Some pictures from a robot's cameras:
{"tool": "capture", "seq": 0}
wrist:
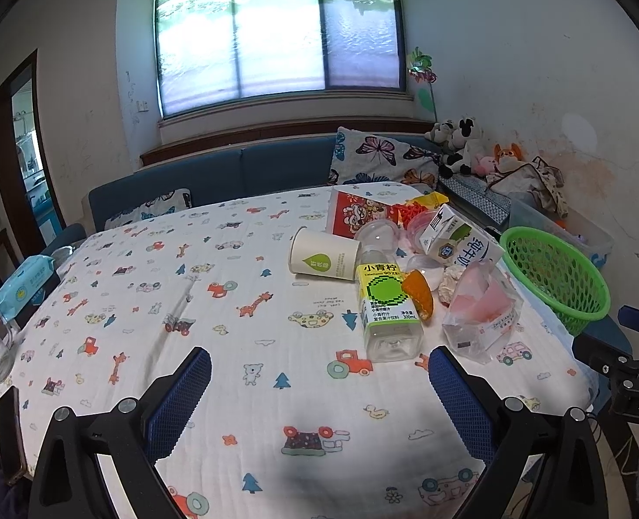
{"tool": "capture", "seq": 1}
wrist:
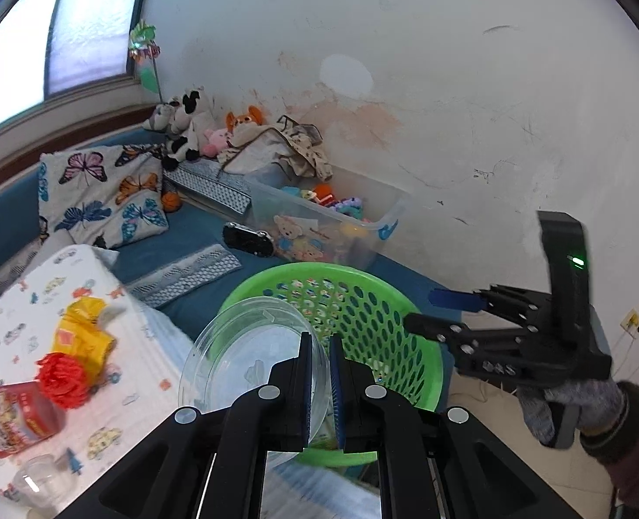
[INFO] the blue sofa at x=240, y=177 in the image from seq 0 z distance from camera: 1.338m
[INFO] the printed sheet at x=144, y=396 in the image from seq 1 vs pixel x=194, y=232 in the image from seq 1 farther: Pixel x=194, y=232 in the image from seq 1
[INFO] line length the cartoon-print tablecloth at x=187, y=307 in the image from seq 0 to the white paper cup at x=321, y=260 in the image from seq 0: 0.195m
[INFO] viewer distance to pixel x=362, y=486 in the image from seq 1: 0.169m
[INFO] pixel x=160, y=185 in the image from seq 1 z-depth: 1.002m
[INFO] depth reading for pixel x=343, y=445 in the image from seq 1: 0.064m
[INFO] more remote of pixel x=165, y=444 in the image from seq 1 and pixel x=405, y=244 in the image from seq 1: Pixel x=405, y=244 in the image from seq 1
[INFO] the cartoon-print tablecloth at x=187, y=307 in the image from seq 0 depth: 0.333m
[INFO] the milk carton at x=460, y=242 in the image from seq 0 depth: 0.304m
